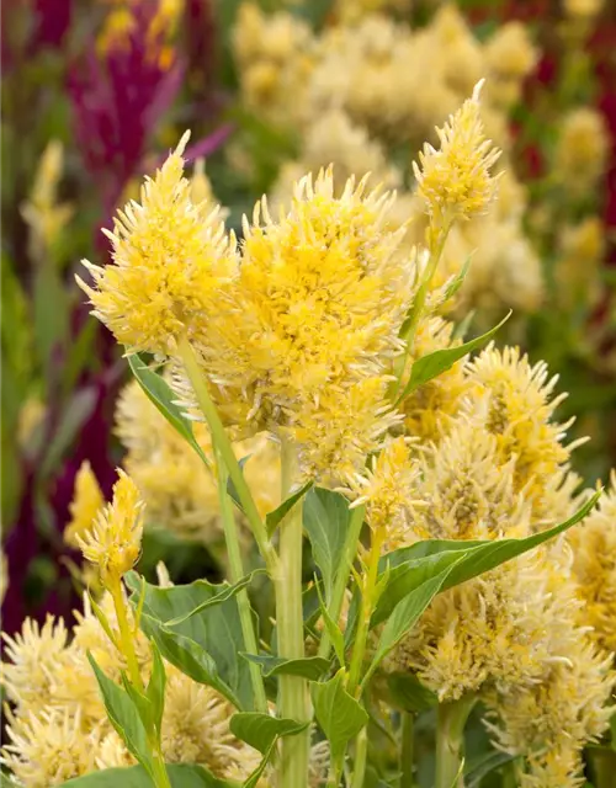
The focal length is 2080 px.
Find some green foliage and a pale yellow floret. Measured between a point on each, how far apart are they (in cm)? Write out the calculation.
Green foliage: at (198, 633), depth ≈ 76.6 cm
Pale yellow floret: at (316, 323), depth ≈ 67.3 cm
Offset across the image ≈ 11.9 cm
Depth offset = 76.6 − 67.3 = 9.3 cm
Total distance = √(offset across the image² + depth offset²) = √(11.9² + 9.3²) = 15.1 cm
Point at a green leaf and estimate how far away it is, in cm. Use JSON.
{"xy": [455, 559], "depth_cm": 69.4}
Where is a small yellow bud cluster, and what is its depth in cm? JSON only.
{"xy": [458, 166], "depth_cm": 69.9}
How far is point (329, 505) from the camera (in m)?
0.758
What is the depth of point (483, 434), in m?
0.757
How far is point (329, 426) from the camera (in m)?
0.676
